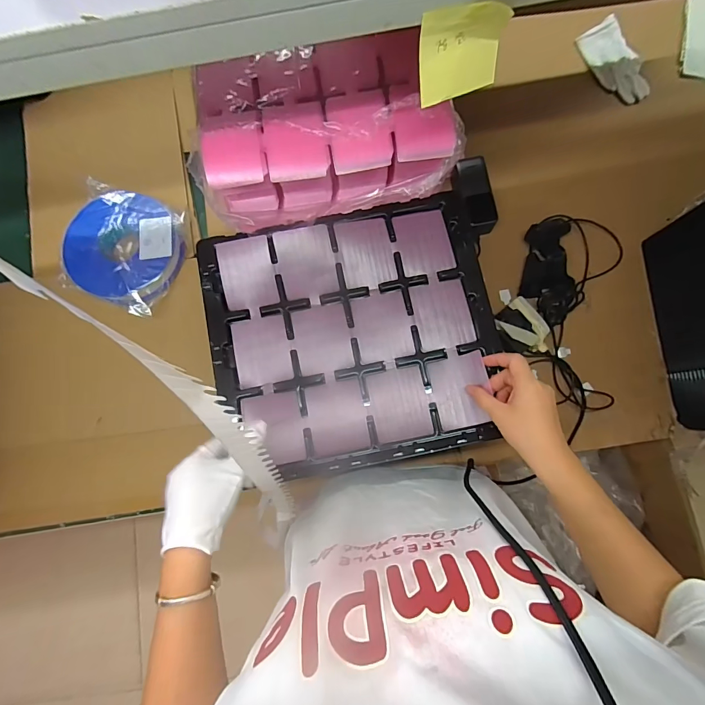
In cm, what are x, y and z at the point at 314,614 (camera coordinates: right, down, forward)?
(-2.5, 17.1, 25.1)

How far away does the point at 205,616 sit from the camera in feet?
1.227

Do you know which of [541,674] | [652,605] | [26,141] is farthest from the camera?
[26,141]

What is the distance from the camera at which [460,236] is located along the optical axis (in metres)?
0.524

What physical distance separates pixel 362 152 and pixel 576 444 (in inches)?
23.05

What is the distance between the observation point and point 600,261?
26.72 inches

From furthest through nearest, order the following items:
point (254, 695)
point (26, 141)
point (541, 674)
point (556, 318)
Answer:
point (26, 141)
point (556, 318)
point (254, 695)
point (541, 674)

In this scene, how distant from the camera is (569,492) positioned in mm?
377

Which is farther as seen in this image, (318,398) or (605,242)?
(605,242)

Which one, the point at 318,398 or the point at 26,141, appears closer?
the point at 318,398

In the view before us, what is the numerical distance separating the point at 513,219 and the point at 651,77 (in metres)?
0.380

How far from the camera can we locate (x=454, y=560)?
273 millimetres

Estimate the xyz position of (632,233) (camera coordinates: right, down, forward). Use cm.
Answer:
(50.7, -21.6, 68.9)

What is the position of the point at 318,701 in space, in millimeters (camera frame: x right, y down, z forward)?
(-18, 187, 206)

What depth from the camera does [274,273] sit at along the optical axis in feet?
1.655

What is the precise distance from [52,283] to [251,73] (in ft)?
1.717

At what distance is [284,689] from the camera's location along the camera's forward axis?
215 mm

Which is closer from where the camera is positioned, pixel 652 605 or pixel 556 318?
pixel 652 605

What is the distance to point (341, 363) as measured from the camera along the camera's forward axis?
50.8cm

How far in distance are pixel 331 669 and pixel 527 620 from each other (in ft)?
0.383

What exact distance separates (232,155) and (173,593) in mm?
485

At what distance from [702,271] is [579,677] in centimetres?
63.0

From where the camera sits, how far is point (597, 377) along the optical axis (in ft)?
2.205
